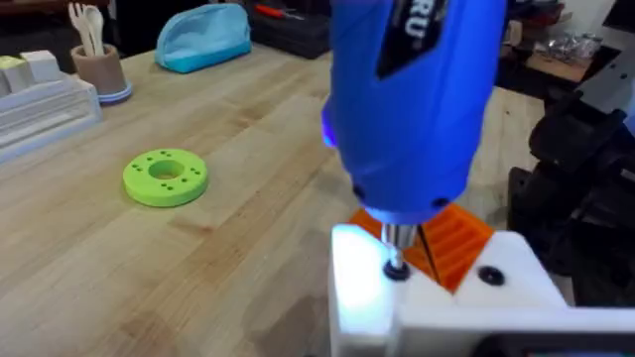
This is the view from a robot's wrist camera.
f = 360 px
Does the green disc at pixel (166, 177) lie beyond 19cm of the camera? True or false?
True.
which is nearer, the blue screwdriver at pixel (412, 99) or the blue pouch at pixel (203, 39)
The blue screwdriver.
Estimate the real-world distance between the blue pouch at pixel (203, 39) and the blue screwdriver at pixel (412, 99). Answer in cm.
Roughly 68cm.
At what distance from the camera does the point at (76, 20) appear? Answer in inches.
Roughly 20in.
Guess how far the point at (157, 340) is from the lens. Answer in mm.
Roughly 276mm.
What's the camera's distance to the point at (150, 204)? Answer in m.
Roughly 0.38m.
